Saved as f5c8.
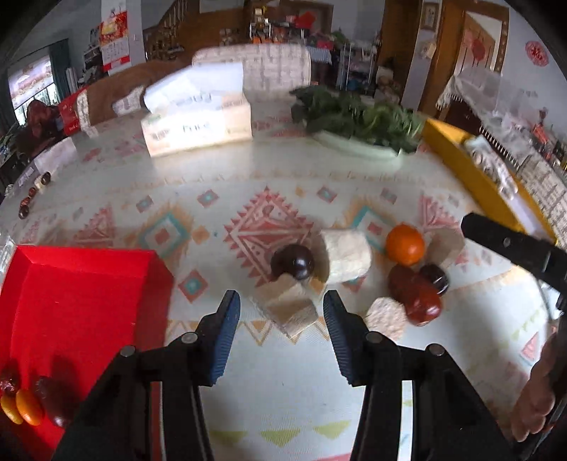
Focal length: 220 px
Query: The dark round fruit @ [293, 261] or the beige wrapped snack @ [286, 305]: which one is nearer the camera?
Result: the beige wrapped snack
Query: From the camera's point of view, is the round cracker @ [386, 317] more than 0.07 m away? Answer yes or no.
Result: yes
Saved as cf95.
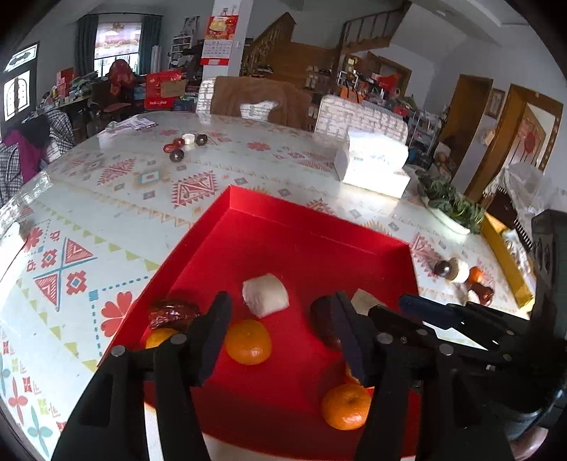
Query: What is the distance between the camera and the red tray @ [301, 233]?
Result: ~0.260 m
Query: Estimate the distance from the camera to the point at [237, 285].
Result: ~0.194 m
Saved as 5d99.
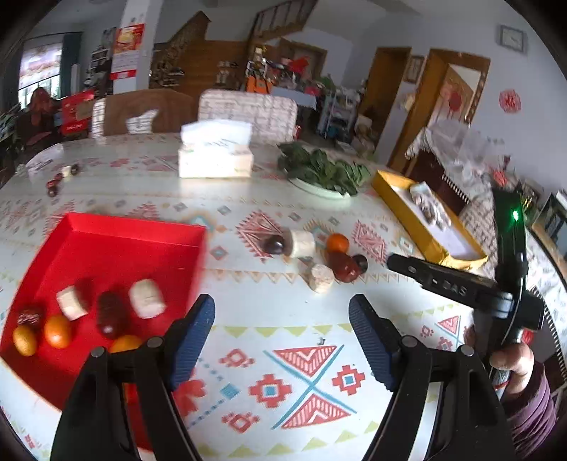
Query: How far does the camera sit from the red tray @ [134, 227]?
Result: ~0.228 m
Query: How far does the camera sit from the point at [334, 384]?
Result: ~0.172 m
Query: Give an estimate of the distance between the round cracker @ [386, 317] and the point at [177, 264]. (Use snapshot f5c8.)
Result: ~0.149 m
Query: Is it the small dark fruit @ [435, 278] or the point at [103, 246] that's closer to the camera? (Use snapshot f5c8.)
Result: the small dark fruit @ [435, 278]
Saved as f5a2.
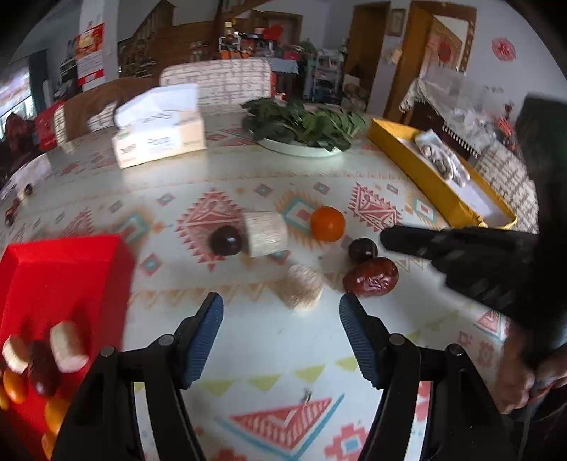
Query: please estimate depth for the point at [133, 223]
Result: ~0.192 m
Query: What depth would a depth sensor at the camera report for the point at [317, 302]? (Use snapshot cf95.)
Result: ~0.177 m
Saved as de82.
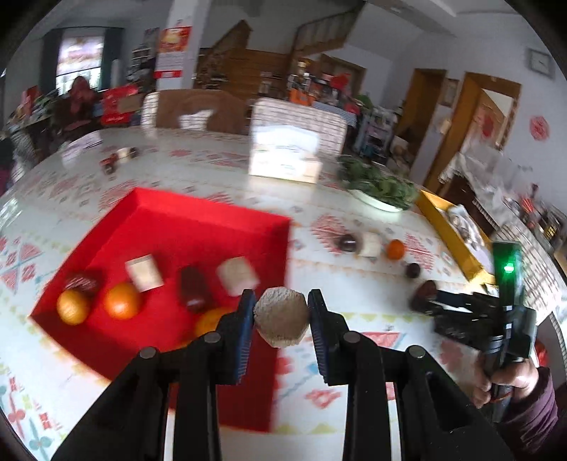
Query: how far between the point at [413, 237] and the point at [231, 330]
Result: ~0.419 m
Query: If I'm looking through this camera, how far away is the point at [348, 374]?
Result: ~0.063 m
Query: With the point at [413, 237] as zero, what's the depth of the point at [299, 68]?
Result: ~1.804 m
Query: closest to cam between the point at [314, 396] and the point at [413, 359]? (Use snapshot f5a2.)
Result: the point at [413, 359]
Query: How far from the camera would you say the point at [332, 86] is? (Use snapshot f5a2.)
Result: ~3.014 m
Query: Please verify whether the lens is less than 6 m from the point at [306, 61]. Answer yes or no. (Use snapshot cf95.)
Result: yes
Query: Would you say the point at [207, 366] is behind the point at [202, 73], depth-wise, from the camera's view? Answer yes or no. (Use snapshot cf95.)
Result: no
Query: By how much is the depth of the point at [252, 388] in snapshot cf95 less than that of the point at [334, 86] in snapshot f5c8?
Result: 2.908 m
